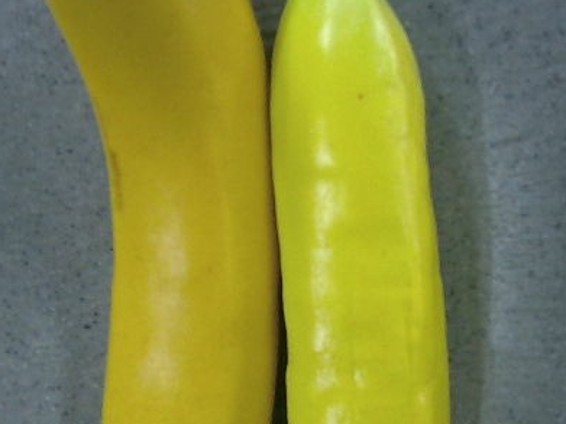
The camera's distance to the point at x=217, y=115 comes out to 13.6 cm.
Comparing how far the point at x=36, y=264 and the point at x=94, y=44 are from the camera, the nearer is the point at x=94, y=44.
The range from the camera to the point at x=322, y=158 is 13.9 cm.
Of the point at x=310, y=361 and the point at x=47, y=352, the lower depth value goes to the point at x=310, y=361.
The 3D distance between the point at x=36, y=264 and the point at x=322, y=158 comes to 7.5 cm.
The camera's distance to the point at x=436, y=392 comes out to 13.9 cm.
